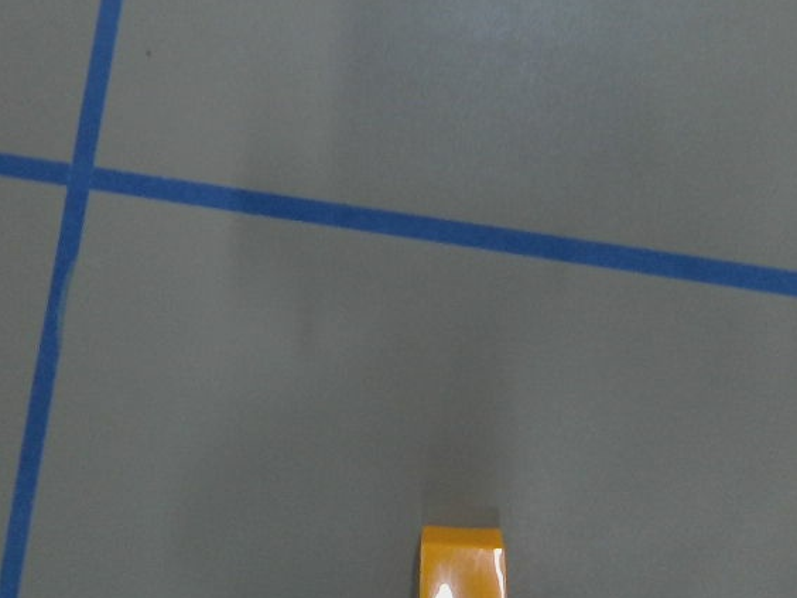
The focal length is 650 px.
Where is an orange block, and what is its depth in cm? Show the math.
Pixel: (462, 566)
Edge pixels: (418, 565), (506, 565)
Size in pixels = 506 - 418 = 88 px
Physical size ≈ 3.2 cm
Depth = focal length × physical size / size in pixels = 650 × 3.2 / 88 = 23.6 cm
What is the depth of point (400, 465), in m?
0.266
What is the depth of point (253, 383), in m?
0.271
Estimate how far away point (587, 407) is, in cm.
26.0
